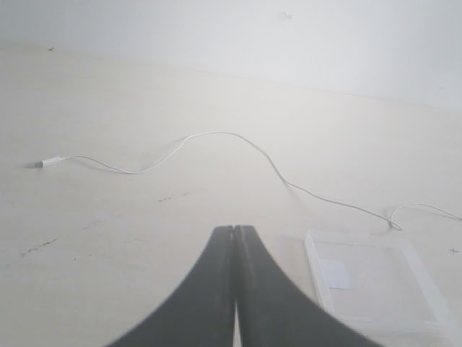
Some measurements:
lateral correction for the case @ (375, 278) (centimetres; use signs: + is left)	-13.8
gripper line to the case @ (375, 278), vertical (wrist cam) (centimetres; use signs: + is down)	+15.7
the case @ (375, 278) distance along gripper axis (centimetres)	18.0
